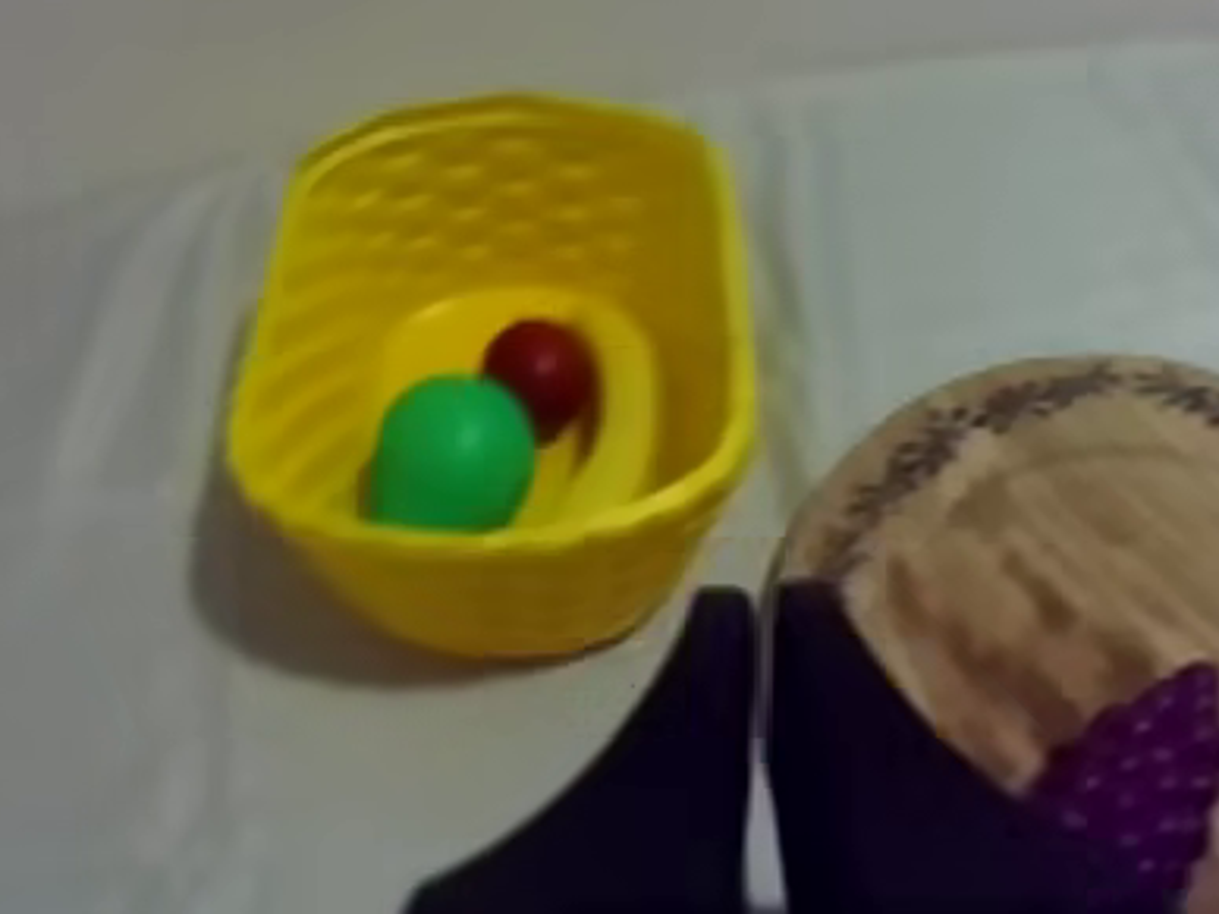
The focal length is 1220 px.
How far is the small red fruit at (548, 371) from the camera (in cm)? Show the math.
Actual size: about 5.8 cm
Opposite edges: (510, 324), (590, 422)
Apparent size = sqrt((590 - 510)^2 + (422 - 324)^2) = 127 px
Depth = focal length * actual size / apparent size = 1220 * 5.8 / 127 = 55.7 cm
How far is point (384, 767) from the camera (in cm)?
45.4
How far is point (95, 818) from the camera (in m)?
0.43
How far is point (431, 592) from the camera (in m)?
0.43
